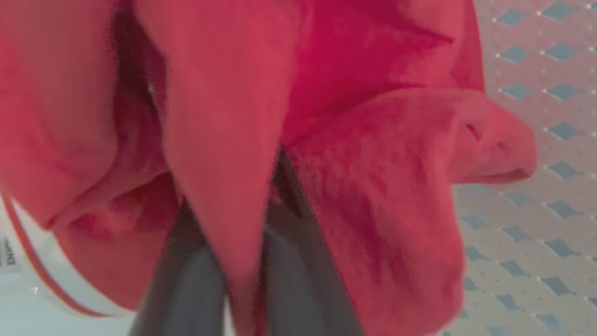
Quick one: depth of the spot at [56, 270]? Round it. 0.16 metres
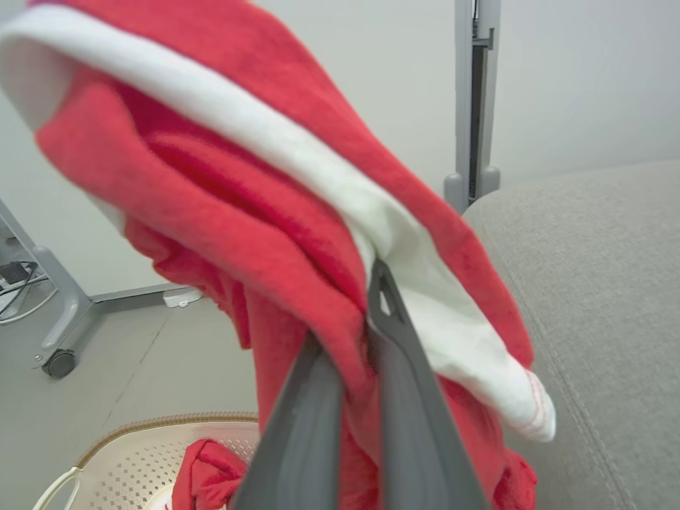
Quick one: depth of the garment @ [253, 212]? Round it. 0.08 metres
